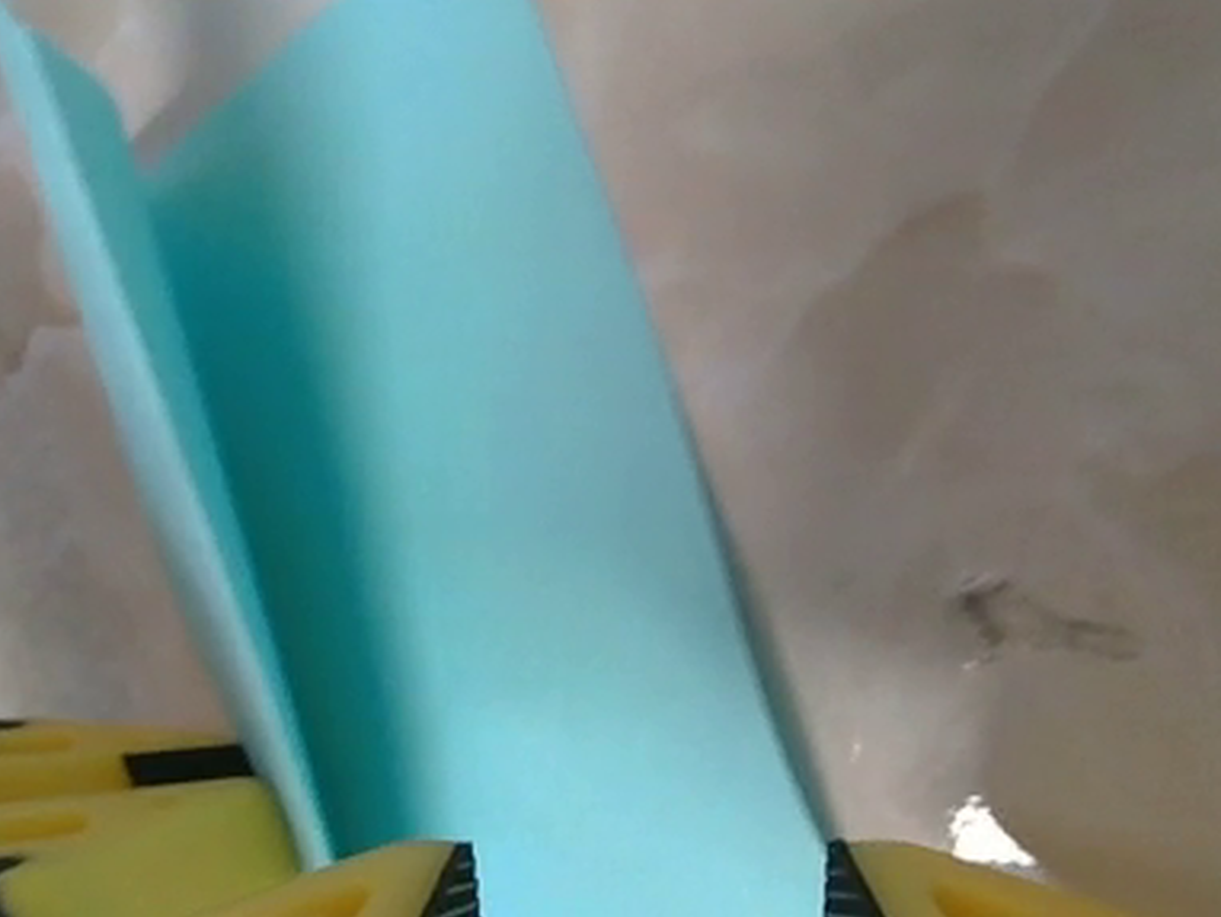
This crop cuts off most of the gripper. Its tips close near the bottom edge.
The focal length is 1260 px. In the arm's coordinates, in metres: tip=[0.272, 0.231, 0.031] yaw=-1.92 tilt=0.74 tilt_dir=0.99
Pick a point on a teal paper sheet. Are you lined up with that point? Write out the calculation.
Teal paper sheet: pixel (372, 330)
Going straight down, the gripper lands at: (818, 780)
Error right in the picture ≈ -0.057 m
Error up in the picture ≈ 0.031 m
Picture right, in the arm's axes = (cos(yaw), sin(yaw)) = (cos(-1.92), sin(-1.92)) = (-0.342, -0.940)
Picture up, in the arm's axes = (-sin(yaw), cos(yaw)) = (0.940, -0.342)
Move = error right × picture right + error up × picture up = -0.057 × (-0.342, -0.940) + 0.031 × (0.940, -0.342) = (0.049, 0.043) m
New position = tip + move = (0.272, 0.231) + (0.049, 0.043) = (0.321, 0.274) m
Distance to move = √(0.049² + 0.043²) = 0.065 m
Lined up (within 0.02 m)? 0.065 ≥ 0.02, so no
